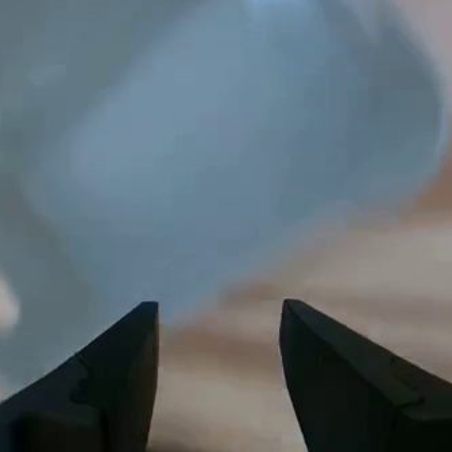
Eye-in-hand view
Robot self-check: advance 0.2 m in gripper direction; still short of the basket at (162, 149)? no
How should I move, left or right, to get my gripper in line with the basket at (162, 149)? My answer: left.
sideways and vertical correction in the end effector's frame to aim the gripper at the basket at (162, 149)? It's 0.018 m left and 0.023 m up.
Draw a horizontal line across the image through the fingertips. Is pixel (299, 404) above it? No.
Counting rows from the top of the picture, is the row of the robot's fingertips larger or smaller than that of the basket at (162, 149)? The row number is larger for the robot's fingertips.
